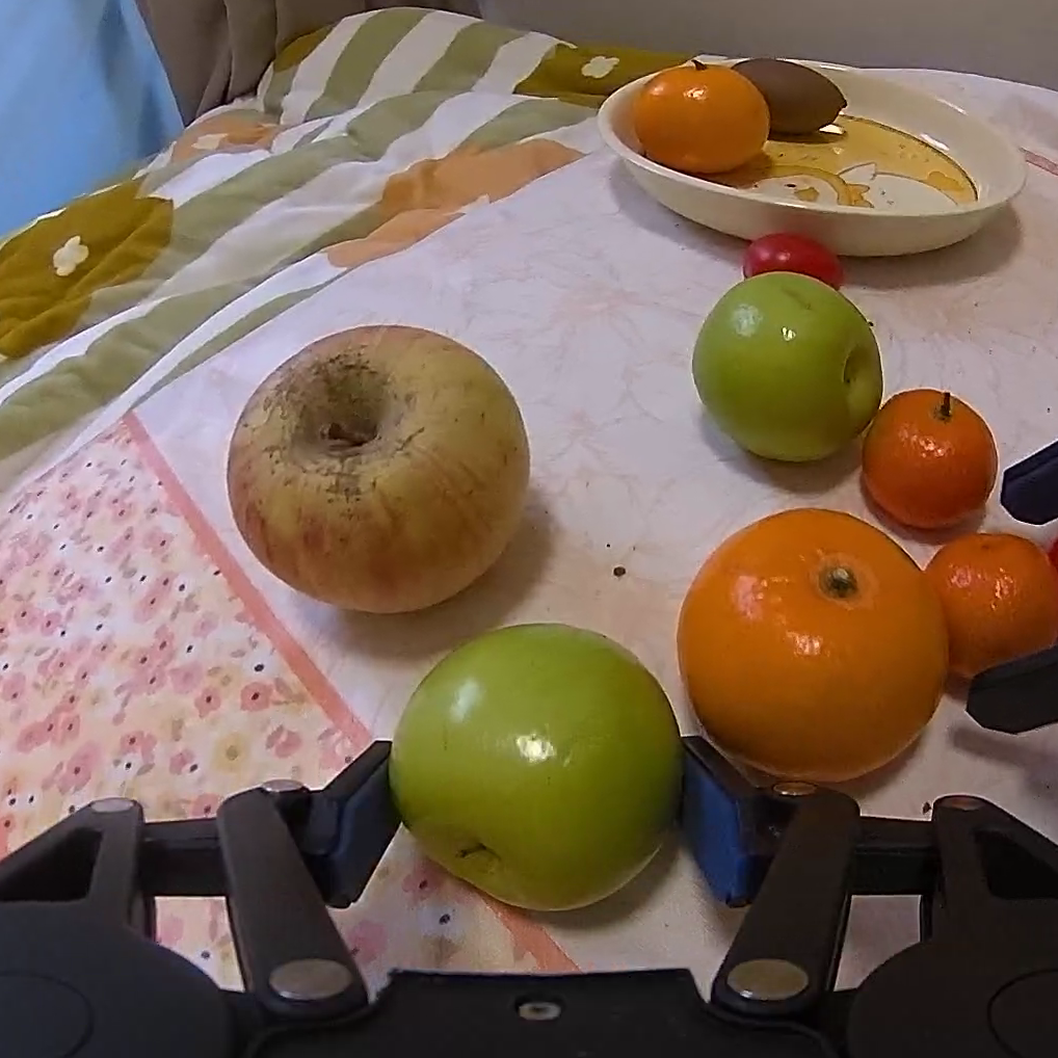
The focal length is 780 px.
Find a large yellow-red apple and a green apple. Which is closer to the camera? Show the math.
Large yellow-red apple: at (382, 454), depth ≈ 16.1 cm
Green apple: at (538, 744), depth ≈ 12.4 cm
Depths: 12.4 < 16.1
Closer to the camera: green apple
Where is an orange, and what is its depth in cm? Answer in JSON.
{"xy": [810, 628], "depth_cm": 13.5}
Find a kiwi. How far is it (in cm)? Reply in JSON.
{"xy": [803, 97], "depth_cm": 31.7}
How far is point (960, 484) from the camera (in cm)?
17.8
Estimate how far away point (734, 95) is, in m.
0.287
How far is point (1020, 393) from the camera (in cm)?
22.4
